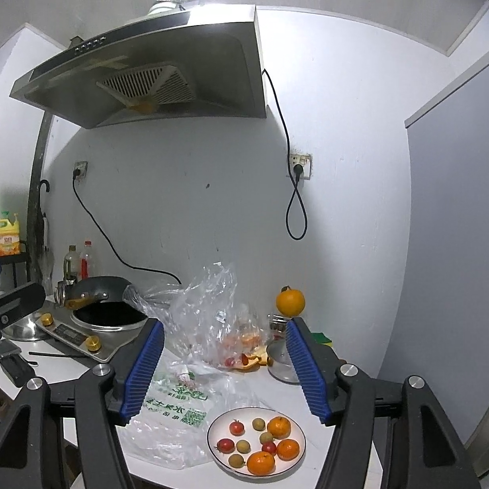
<question>Can the hand, opened 1.6 inches, get around the orange at 290,302?
A: Yes
B: No</question>
<answer>B</answer>
<question>What's the distance to the small steel pot at 282,365 from the camera position?
A: 22.6 inches
B: 217.2 inches
C: 48.0 inches
D: 102.1 inches</question>
<answer>A</answer>
<question>whats closer to the camera the range hood at 149,76 or the white plate at 215,427
A: the range hood
B: the white plate</question>
<answer>B</answer>
